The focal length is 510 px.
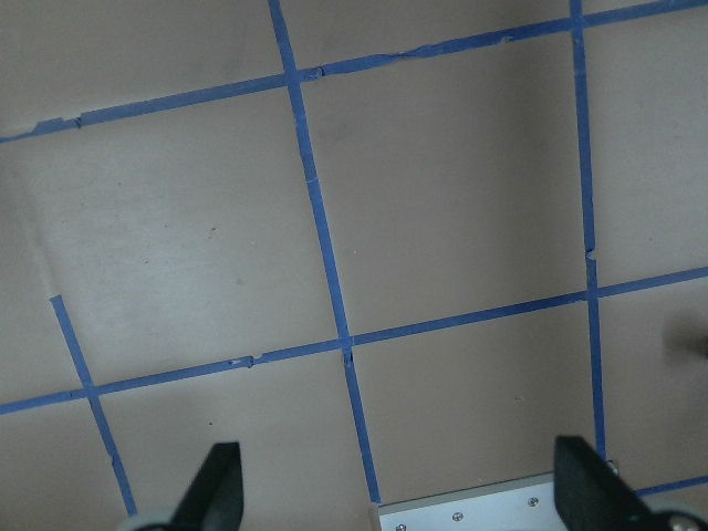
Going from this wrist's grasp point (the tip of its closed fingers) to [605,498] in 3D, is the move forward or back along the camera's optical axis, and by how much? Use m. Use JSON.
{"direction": "back", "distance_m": 0.046}

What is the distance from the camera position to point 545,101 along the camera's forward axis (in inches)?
17.22

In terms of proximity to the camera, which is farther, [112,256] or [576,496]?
[112,256]

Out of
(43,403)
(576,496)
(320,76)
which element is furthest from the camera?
(43,403)

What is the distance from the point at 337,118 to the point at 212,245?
15.5cm

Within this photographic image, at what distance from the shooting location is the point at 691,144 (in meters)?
0.454

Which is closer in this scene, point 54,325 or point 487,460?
point 54,325

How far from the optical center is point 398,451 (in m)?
0.525

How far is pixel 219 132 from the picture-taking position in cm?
43.1

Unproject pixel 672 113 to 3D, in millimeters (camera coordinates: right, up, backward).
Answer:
(274, 132, -445)

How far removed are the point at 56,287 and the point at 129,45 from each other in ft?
0.720

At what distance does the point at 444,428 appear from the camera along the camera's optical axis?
0.520 metres

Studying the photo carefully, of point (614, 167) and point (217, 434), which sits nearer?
point (614, 167)

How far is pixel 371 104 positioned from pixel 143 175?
202mm

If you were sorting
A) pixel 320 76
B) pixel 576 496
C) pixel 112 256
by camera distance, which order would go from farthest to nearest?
pixel 112 256 → pixel 320 76 → pixel 576 496

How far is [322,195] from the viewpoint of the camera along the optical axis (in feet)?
1.475

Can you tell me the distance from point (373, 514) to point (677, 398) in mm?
337

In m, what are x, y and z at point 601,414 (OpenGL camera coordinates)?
(0.250, -0.152, -0.525)

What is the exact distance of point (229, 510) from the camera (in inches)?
5.19

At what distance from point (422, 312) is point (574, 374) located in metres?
0.170

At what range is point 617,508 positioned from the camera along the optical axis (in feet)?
0.361

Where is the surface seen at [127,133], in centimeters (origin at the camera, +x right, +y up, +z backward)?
(-19.0, 11.0, -42.7)

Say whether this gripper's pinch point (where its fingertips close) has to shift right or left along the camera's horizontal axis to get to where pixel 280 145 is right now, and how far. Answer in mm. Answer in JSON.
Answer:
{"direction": "left", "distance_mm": 76}

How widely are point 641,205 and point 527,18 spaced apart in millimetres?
195

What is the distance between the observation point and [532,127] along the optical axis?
0.443 meters

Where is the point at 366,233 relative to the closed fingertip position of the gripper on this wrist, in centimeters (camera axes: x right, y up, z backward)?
(-0.2, 8.6, -30.1)

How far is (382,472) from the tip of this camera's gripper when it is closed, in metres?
0.403
